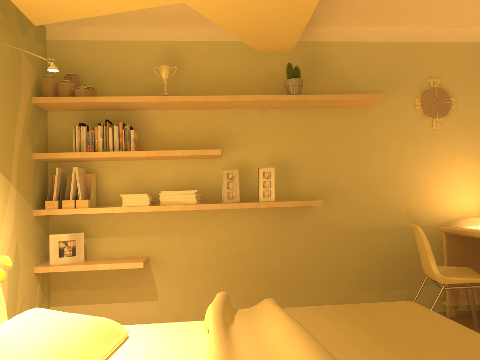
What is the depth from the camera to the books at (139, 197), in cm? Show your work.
Edge pixels: (121, 197), (153, 196)
Real span across the line of sight ≈ 24.3 cm
Apparent span = √((153 - 121)² + (197 - 196)²) = 32 px
Focal length ≈ 420 px
Distance = focal length × real span / apparent span = 420 × 24.3 / 32 = 318.9 cm
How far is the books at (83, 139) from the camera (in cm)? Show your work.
Edge pixels: (82, 122), (82, 152)
Real span across the line of sight ≈ 21.9 cm
Apparent span = 152 - 122 = 30 px
Distance = focal length × real span / apparent span = 420 × 21.9 / 30 = 306.6 cm
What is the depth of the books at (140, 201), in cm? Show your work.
Edge pixels: (122, 200), (154, 200)
Real span across the line of sight ≈ 23.9 cm
Apparent span = 154 - 122 = 32 px
Distance = focal length × real span / apparent span = 420 × 23.9 / 32 = 313.7 cm
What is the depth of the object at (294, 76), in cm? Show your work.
Edge pixels: (289, 62), (289, 94)
Real span across the line of sight ≈ 25.1 cm
Apparent span = 94 - 62 = 32 px
Distance = focal length × real span / apparent span = 420 × 25.1 / 32 = 329.4 cm
